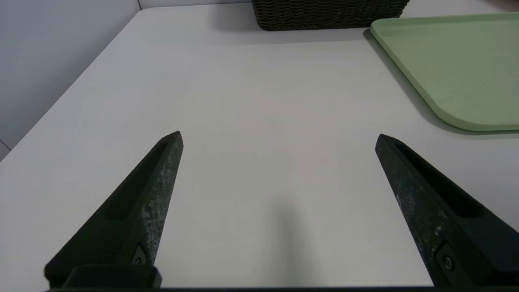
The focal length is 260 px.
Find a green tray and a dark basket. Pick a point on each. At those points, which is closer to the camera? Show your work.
Green tray: at (453, 53), depth ≈ 35.3 cm
Dark basket: at (282, 14), depth ≈ 41.1 cm
Comparison: 35.3 < 41.1
Closer to the camera: green tray
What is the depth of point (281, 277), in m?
0.163
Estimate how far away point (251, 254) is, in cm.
17.3
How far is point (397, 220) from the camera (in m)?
0.186
